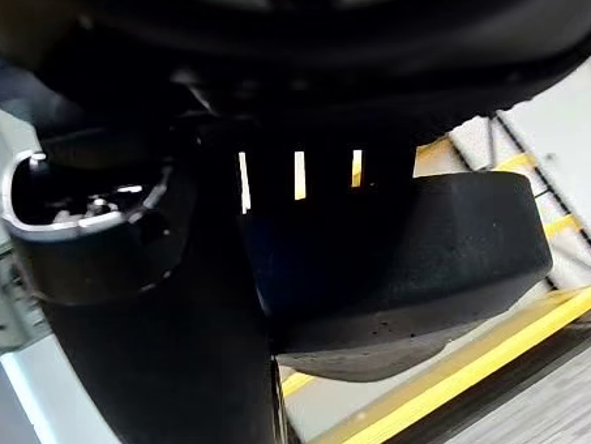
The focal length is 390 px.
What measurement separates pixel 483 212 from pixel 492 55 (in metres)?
0.050

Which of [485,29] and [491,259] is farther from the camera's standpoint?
[491,259]

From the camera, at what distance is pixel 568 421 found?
4.001 feet

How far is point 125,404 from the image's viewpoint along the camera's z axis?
0.248ft

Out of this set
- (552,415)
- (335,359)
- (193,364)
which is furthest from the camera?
(552,415)

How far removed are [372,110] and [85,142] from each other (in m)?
0.045

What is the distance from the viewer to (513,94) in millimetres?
63

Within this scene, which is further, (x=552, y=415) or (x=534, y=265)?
(x=552, y=415)

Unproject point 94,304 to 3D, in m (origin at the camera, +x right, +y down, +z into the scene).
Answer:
(-0.034, 0.014, 0.064)

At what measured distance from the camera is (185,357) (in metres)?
0.072

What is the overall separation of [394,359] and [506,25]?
0.083 metres

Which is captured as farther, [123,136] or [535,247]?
[535,247]

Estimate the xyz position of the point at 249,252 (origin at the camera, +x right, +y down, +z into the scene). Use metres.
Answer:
(-0.010, 0.007, 0.084)

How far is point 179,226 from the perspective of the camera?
0.063 meters

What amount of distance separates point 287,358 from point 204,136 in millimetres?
54

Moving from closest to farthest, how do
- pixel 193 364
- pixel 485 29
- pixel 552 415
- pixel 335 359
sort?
pixel 485 29
pixel 193 364
pixel 335 359
pixel 552 415

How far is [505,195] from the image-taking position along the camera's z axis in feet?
0.321

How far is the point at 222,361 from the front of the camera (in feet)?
0.247

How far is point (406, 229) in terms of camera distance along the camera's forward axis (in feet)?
0.306

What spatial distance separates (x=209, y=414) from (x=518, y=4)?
84mm

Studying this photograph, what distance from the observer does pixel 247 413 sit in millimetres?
81

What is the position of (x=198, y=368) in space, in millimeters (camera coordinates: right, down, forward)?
(-19, 29, 74)
